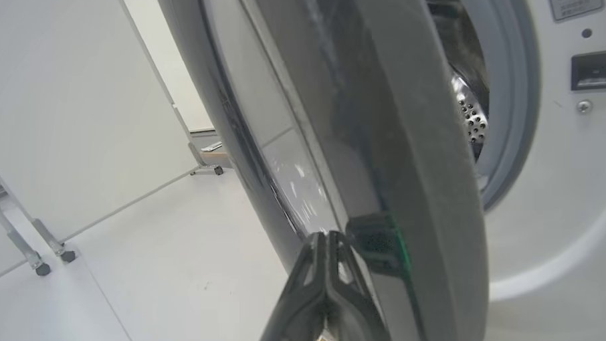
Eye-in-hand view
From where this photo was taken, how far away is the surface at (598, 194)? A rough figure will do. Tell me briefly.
Roughly 21 cm from the viewpoint.

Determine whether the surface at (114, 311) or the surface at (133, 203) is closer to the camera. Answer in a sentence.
The surface at (114, 311) is nearer the lens.

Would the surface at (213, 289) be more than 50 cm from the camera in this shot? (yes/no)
yes

